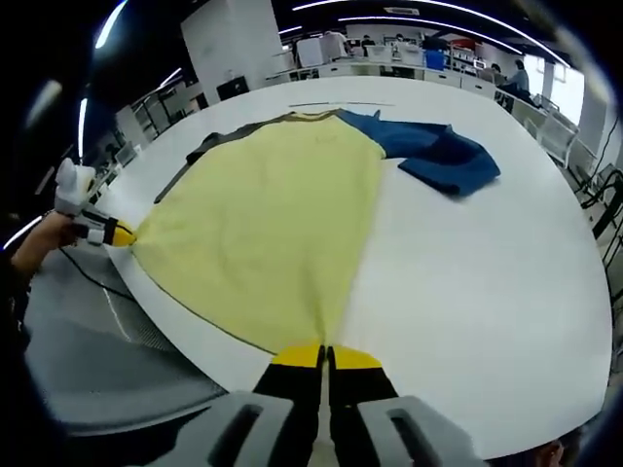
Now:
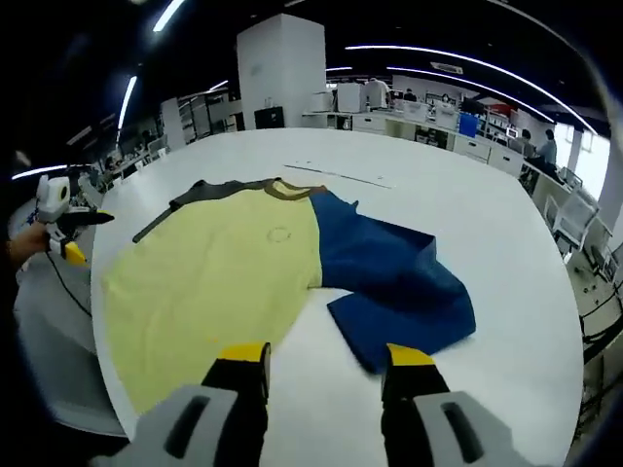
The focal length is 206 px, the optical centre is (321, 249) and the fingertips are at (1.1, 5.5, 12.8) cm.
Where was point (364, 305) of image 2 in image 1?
[421, 162]
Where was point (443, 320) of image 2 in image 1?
[475, 166]
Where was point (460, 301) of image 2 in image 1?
[482, 155]
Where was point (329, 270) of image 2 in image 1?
[386, 147]
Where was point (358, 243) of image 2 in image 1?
[394, 133]
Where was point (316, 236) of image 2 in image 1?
[360, 133]
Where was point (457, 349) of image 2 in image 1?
[490, 188]
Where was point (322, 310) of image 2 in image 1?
[396, 170]
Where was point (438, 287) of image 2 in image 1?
[466, 146]
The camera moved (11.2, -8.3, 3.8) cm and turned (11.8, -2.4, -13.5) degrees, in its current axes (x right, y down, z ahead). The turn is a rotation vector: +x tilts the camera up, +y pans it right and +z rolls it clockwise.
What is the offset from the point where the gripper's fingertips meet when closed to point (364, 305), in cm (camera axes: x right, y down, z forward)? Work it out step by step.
Match in image 1: (421, 162)
Lens distortion: too large to triangulate
Depth: about 18.8 cm
Right of the camera: about 4.1 cm
Down from the camera: about 5.3 cm
From the fingertips = (right, down, depth) - fingertips = (4.1, 5.3, 18.8) - (1.1, 5.5, 12.8) = (3.0, -0.2, 6.0) cm
Between the fingers? no
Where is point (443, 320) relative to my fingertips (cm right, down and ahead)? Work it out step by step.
Match in image 1: (475, 166)
Lens distortion: too large to triangulate
Depth: about 16.0 cm
Right of the camera: about 11.4 cm
Down from the camera: about 6.6 cm
From the fingertips = (right, down, depth) - fingertips = (11.4, 6.6, 16.0) - (1.1, 5.5, 12.8) = (10.3, 1.1, 3.2) cm
Between the fingers? no
